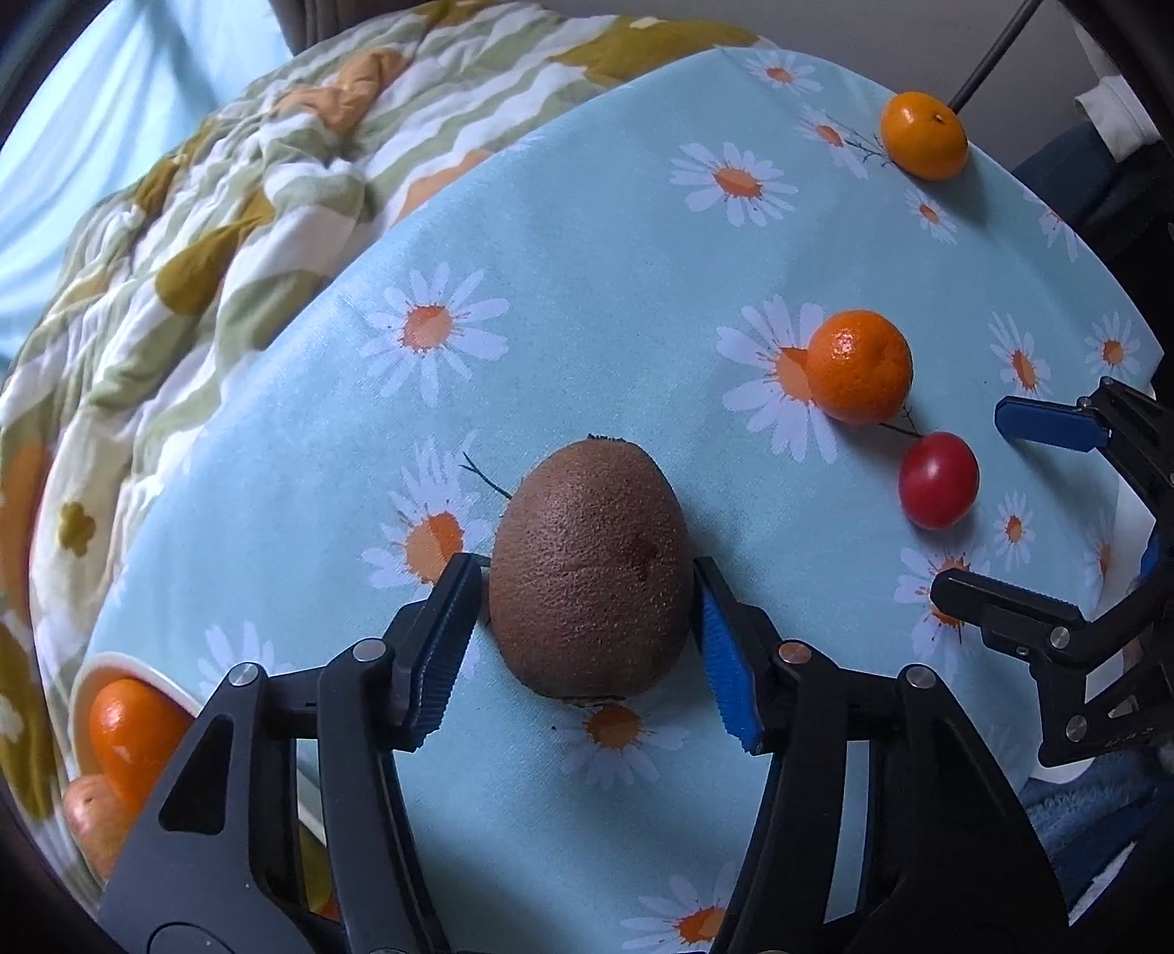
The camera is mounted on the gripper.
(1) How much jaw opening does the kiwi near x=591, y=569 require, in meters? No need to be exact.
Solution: 0.05 meters
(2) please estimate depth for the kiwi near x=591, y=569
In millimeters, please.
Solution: 92 millimeters
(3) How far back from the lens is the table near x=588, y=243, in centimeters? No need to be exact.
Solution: 16 centimeters
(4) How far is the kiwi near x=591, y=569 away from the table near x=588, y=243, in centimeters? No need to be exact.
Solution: 12 centimeters
